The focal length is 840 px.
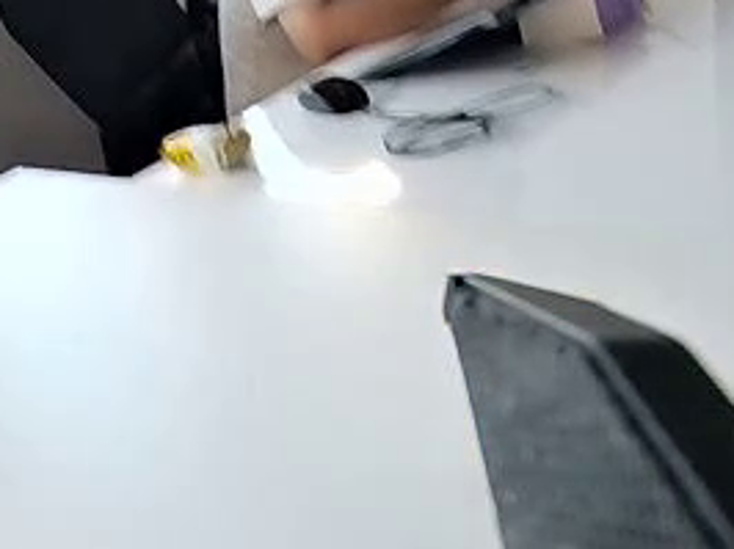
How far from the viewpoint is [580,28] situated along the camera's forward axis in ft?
3.112

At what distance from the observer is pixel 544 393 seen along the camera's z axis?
82mm

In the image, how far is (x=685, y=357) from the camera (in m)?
0.076

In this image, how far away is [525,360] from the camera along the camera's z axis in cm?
8.5

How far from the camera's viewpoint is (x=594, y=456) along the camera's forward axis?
0.073 metres

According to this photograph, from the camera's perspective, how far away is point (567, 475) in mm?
78

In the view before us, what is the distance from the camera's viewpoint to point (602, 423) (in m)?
0.072

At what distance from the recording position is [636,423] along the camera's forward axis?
69 mm

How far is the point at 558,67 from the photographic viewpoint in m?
0.908
